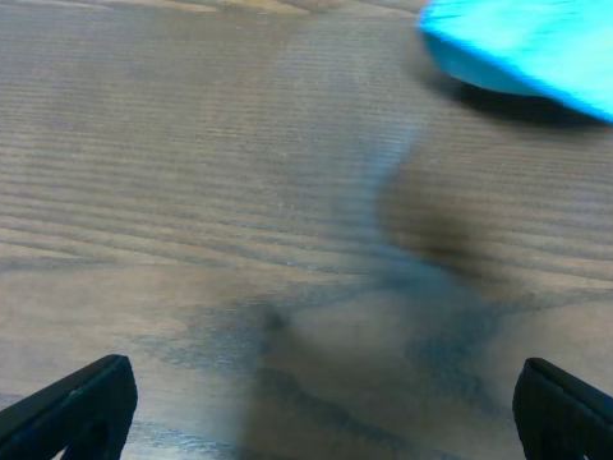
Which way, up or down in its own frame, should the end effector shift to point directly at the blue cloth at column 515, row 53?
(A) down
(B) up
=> B
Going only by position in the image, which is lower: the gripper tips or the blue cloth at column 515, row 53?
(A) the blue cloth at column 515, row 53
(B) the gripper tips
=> B
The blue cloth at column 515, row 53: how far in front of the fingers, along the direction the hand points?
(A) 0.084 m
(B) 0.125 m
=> B
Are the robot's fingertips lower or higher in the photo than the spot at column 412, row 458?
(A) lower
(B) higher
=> B
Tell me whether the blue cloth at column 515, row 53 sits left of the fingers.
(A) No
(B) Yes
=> A
